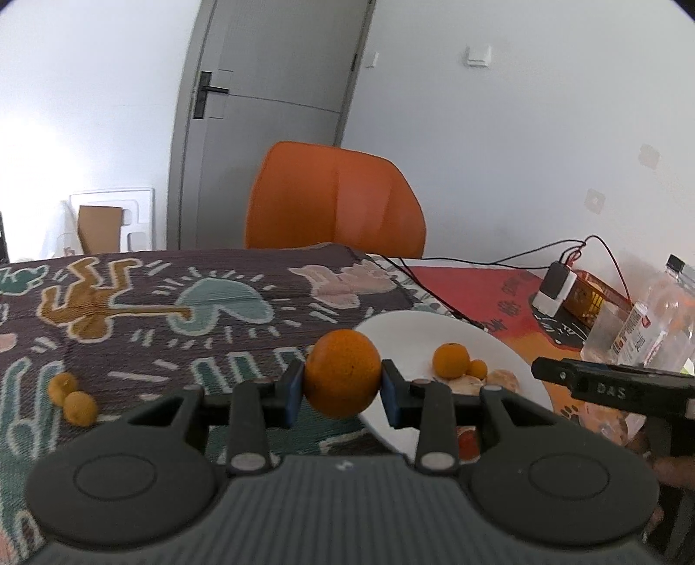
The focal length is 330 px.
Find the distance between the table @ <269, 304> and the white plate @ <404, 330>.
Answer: roughly 15.1 cm
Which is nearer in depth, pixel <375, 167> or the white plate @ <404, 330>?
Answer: the white plate @ <404, 330>
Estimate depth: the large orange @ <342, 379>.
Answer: roughly 12.1 cm
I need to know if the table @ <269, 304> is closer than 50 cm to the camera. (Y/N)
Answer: Y
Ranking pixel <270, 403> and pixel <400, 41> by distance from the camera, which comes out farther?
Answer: pixel <400, 41>
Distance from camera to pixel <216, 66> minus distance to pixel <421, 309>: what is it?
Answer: roughly 75.1 cm
